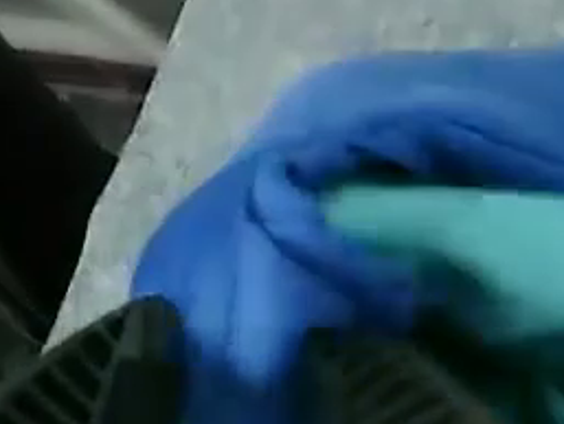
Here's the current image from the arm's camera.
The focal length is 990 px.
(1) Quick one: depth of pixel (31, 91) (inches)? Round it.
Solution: 22 in
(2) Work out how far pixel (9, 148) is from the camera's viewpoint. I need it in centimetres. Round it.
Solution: 54 cm
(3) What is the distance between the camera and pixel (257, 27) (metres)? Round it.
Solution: 0.40 m
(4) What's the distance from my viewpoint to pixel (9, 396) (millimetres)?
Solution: 106 mm
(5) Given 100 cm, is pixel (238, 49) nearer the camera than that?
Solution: yep
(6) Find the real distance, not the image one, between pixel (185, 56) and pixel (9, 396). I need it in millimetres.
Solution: 327 mm
